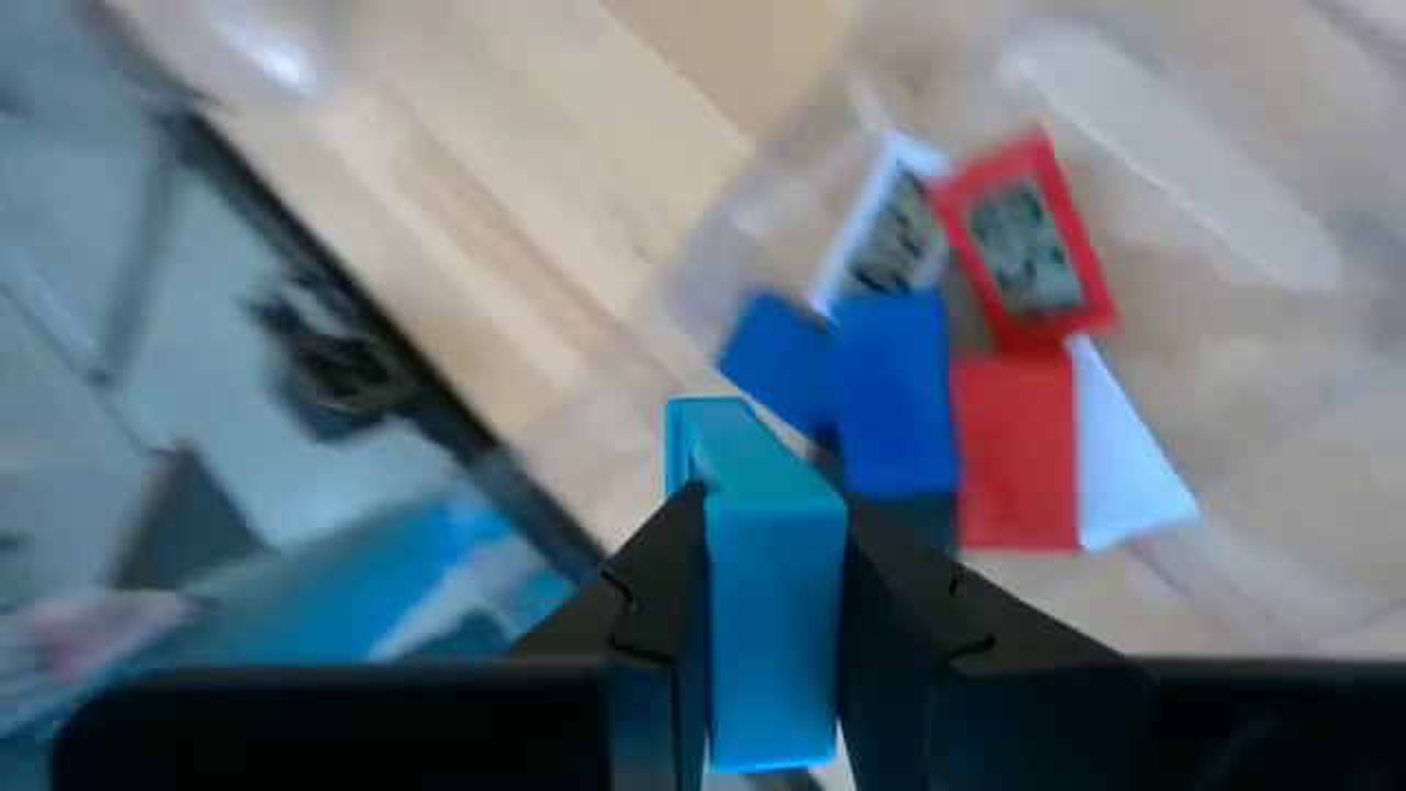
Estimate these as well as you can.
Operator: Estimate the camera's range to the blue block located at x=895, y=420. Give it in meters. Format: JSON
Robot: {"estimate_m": 0.225}
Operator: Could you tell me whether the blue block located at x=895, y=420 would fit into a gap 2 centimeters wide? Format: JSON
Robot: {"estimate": false}
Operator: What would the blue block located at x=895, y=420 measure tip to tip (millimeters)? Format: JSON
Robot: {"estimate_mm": 64}
